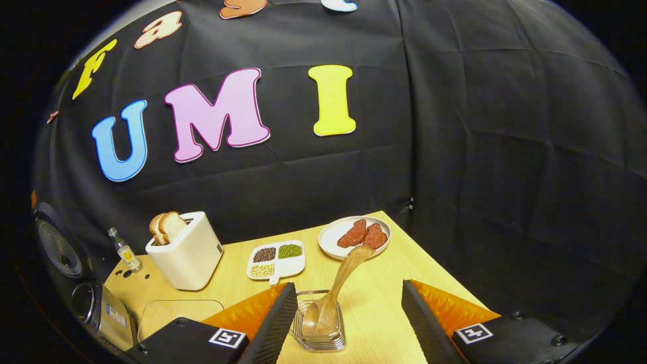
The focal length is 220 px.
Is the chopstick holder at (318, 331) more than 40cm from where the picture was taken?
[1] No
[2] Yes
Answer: [1] No
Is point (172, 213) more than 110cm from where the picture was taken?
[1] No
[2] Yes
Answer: [1] No
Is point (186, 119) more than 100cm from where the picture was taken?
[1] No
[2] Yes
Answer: [1] No
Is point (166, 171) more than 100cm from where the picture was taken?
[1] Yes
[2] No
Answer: [2] No
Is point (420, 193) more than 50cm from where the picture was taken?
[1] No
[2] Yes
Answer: [2] Yes
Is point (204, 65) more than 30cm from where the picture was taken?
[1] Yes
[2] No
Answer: [1] Yes
